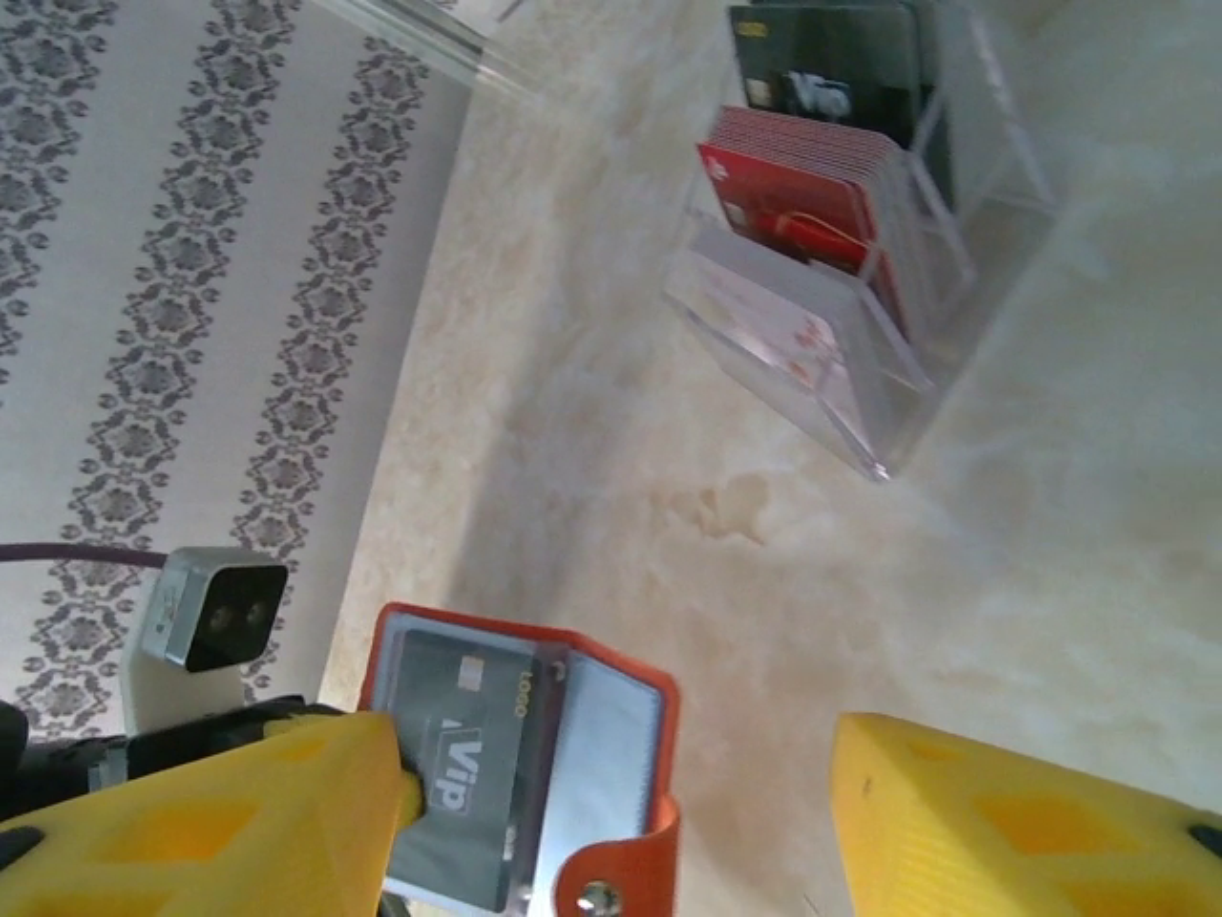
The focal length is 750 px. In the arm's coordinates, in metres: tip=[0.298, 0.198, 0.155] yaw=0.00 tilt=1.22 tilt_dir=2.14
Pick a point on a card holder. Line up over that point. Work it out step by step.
Card holder: at (611, 736)
Spot straight below the gripper: (1143, 785)
Offset right in the picture: about -0.106 m
Offset up in the picture: about 0.016 m
Picture right, in the arm's axes = (cos(yaw), sin(yaw)) = (cos(0.00), sin(0.00)) = (1.000, 0.000)
Picture up, in the arm's axes = (-sin(yaw), cos(yaw)) = (0.000, 1.000)
Move = offset right * picture right + offset up * picture up = -0.106 * (1.000, 0.000) + 0.016 * (0.000, 1.000) = (-0.106, 0.016) m
New position = tip + move = (0.298, 0.198) + (-0.106, 0.016) = (0.192, 0.214) m
Distance to move = sqrt((-0.106)^2 + 0.016^2) = 0.107 m
Lined up before the move (within 0.02 m)? 0.107 >= 0.02, so no
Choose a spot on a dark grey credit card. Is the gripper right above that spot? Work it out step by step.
Dark grey credit card: at (449, 765)
Spot straight below the gripper: (1143, 785)
Offset right in the picture: about -0.177 m
Offset up in the picture: about 0.013 m
Picture right, in the arm's axes = (cos(yaw), sin(yaw)) = (cos(0.00), sin(0.00)) = (1.000, 0.000)
Picture up, in the arm's axes = (-sin(yaw), cos(yaw)) = (0.000, 1.000)
Move = offset right * picture right + offset up * picture up = -0.177 * (1.000, 0.000) + 0.013 * (0.000, 1.000) = (-0.177, 0.013) m
New position = tip + move = (0.298, 0.198) + (-0.177, 0.013) = (0.121, 0.211) m
Distance to move = sqrt((-0.177)^2 + 0.013^2) = 0.177 m
Lined up (within 0.02 m)? 0.177 >= 0.02, so no
